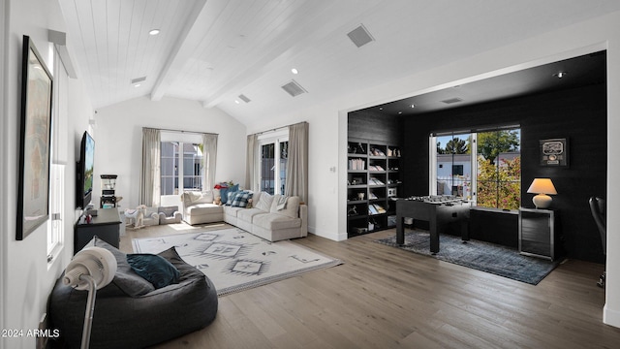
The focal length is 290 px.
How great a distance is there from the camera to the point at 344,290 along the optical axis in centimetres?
317

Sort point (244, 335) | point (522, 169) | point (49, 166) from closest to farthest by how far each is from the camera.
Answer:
point (49, 166)
point (244, 335)
point (522, 169)

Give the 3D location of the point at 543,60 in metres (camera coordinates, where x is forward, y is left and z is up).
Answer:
(2.99, -2.41, 1.17)

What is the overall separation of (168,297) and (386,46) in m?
3.66

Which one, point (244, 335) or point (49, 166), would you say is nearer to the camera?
point (49, 166)

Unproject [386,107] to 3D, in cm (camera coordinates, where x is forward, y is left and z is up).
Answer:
(576, -151, 133)

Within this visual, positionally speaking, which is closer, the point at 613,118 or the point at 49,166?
the point at 49,166

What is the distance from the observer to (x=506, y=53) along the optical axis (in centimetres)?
320

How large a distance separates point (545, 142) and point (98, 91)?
7519 millimetres

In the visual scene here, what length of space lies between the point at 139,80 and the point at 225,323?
462 centimetres

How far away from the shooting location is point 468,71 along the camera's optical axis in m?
3.54

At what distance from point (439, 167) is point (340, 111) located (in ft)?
8.53

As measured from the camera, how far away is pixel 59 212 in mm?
2623

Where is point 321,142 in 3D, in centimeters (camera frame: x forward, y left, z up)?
(582, -22, 63)

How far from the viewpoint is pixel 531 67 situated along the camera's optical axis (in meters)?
3.30

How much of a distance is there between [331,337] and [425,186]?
16.1 ft

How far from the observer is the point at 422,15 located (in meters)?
3.12

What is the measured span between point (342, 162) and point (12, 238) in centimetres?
460

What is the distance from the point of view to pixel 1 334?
1154 millimetres

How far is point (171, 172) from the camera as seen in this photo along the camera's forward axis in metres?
7.57

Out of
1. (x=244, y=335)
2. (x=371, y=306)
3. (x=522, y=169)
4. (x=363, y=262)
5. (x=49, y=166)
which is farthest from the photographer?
(x=522, y=169)

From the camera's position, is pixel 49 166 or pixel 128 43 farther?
pixel 128 43

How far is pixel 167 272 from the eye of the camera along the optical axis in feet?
8.34
